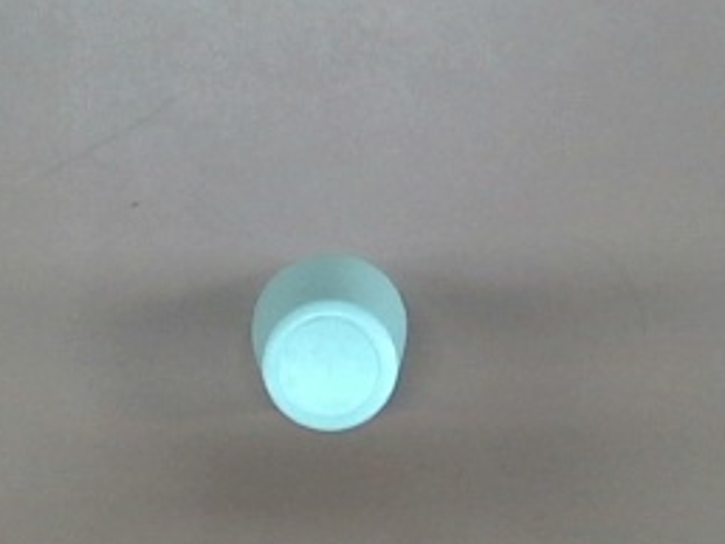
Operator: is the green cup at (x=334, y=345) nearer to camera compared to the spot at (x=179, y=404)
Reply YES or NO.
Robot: YES
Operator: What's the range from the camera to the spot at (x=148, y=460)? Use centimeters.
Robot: About 54.4cm
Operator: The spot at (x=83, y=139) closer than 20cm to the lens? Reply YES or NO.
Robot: NO
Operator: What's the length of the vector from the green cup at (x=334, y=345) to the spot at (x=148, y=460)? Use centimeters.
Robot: About 14.8cm
